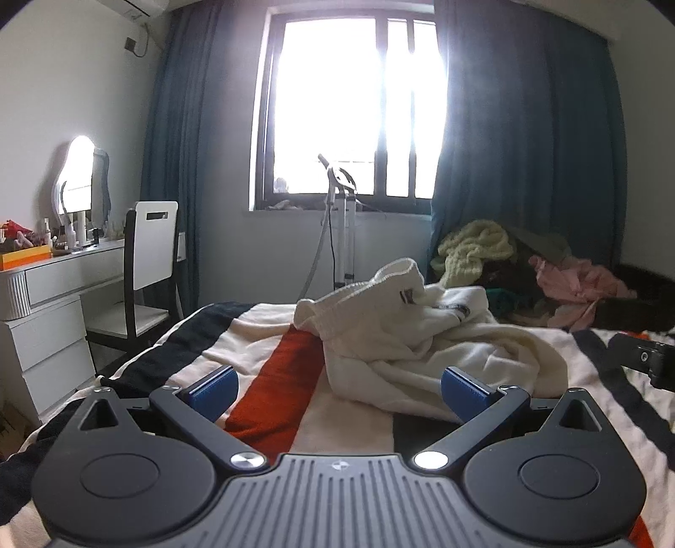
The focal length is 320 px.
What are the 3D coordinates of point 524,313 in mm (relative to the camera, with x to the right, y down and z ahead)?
(788, 94, 1226)

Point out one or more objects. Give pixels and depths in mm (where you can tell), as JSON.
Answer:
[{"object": "bed", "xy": [274, 380], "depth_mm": 424}, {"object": "window", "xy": [350, 114]}]

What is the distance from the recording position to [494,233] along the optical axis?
1.446 m

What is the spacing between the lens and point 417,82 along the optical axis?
1647 mm

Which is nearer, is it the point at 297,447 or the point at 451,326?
the point at 297,447

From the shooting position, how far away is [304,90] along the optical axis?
173.8 centimetres

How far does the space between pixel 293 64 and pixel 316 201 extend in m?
1.042

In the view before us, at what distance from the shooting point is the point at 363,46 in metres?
1.642

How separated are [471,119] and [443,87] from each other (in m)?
0.288

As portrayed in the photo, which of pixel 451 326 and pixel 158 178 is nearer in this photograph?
pixel 451 326

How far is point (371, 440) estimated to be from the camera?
0.332 m

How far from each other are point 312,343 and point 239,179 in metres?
1.573

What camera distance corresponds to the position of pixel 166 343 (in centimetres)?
45.9

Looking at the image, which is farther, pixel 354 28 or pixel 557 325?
pixel 354 28

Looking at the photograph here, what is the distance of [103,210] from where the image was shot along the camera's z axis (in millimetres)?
1320

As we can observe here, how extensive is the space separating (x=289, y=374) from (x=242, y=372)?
0.231 ft

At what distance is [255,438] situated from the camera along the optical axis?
0.307 m

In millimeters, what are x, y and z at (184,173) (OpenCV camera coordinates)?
(-1009, -740, 1656)
